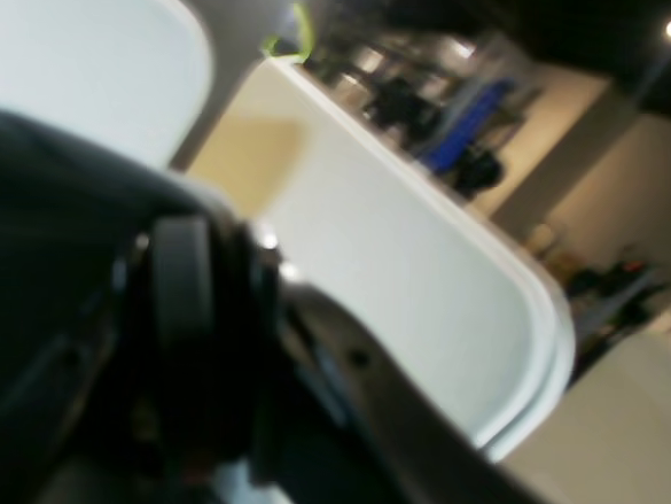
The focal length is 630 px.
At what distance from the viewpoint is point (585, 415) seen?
3.890ft

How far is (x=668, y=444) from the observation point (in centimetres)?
106.9

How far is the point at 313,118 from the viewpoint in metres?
0.644

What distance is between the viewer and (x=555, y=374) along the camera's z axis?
0.417 metres

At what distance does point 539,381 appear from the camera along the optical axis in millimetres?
416

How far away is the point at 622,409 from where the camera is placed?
1147 millimetres
